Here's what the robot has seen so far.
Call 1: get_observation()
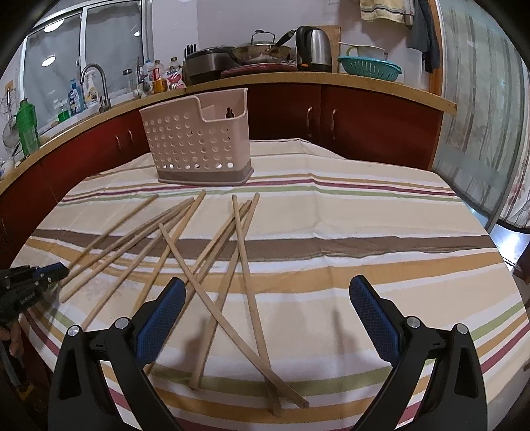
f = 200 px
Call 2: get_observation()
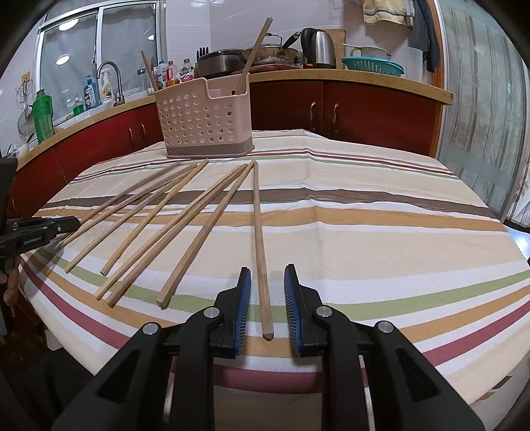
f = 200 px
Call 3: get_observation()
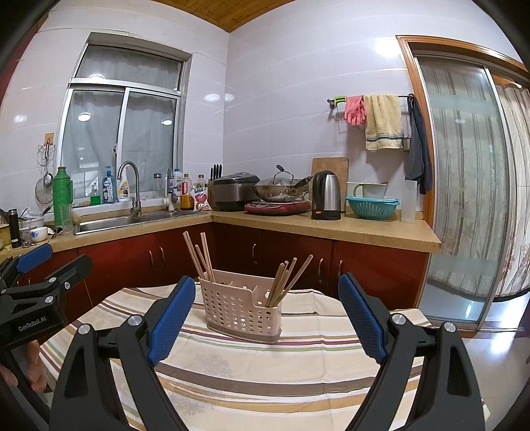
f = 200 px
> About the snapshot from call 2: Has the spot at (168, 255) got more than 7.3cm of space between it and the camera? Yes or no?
yes
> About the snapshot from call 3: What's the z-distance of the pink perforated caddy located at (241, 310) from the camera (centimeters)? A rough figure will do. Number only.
41
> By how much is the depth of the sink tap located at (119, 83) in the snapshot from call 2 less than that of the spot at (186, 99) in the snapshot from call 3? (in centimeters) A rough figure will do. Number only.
68
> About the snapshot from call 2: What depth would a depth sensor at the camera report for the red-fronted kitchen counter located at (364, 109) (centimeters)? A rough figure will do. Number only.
51
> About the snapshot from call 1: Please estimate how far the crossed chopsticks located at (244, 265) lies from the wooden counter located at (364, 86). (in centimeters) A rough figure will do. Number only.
57
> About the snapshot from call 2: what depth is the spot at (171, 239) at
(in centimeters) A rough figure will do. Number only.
17
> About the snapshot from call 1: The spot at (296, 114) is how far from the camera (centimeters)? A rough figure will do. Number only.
62
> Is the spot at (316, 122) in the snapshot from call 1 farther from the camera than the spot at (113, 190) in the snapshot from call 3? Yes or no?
no
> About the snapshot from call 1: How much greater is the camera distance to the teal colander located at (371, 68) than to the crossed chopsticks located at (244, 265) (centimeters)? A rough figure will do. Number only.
37
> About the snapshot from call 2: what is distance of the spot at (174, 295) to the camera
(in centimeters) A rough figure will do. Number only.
12
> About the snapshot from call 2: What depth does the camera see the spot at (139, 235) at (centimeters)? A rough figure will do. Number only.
18
